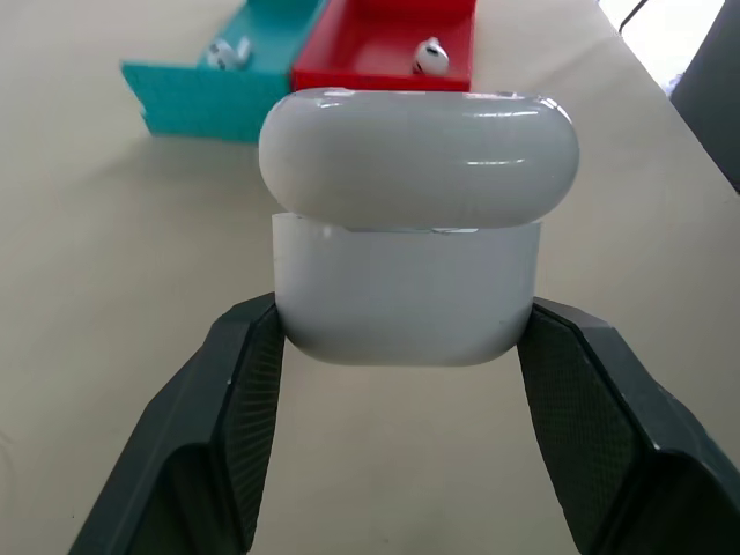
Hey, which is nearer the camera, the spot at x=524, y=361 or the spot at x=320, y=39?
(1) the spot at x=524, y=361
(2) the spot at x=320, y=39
(1) the spot at x=524, y=361
